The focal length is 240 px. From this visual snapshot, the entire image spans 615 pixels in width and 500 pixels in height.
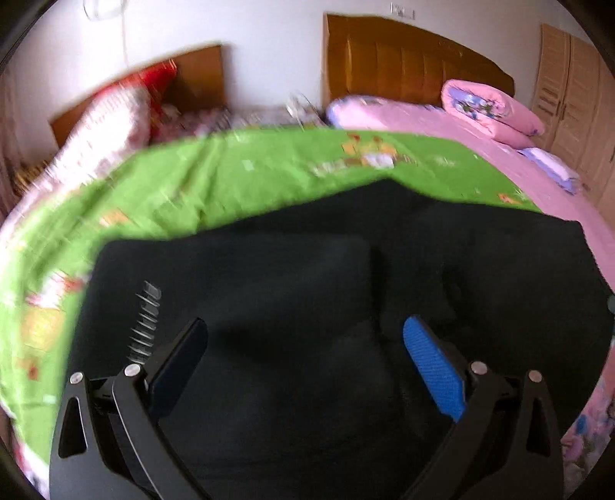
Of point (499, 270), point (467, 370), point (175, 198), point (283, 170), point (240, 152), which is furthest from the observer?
point (240, 152)

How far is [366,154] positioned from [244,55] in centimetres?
134.0

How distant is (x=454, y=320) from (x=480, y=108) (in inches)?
57.46

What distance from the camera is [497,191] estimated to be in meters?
0.31

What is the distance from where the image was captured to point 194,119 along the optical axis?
1.14 metres

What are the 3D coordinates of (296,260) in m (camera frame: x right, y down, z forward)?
(-0.006, 0.003, 0.145)

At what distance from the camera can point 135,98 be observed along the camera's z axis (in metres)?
0.75

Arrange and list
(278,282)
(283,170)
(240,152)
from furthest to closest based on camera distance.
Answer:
(240,152), (283,170), (278,282)

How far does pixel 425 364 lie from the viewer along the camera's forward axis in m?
0.08

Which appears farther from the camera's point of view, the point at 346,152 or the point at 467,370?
the point at 346,152

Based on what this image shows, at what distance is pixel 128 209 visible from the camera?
0.854 feet

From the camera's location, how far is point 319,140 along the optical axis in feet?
1.27

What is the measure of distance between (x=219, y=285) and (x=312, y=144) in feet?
1.04

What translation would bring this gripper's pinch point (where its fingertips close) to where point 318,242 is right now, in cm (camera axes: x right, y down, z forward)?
(0.8, -4.3, 1.9)

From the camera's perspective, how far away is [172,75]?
37.92 inches

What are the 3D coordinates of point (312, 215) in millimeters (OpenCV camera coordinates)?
(5, -34, 209)

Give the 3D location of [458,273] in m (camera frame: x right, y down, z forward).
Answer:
(0.128, 0.015, 0.170)

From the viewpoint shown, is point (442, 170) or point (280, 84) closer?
point (442, 170)

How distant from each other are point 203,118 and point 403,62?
4.202 ft

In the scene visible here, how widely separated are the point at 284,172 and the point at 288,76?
1.35 m

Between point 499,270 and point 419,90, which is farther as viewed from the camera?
point 419,90

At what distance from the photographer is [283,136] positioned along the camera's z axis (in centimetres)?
39.9

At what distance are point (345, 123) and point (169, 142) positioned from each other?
0.87 m

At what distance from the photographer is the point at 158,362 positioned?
0.07 m

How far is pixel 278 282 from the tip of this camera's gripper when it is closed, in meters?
0.03

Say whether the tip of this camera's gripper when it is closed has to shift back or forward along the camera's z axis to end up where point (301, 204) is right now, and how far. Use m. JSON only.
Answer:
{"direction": "forward", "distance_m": 0.082}

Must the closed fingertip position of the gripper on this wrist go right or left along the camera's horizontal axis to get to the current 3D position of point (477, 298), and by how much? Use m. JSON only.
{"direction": "right", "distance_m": 0.140}
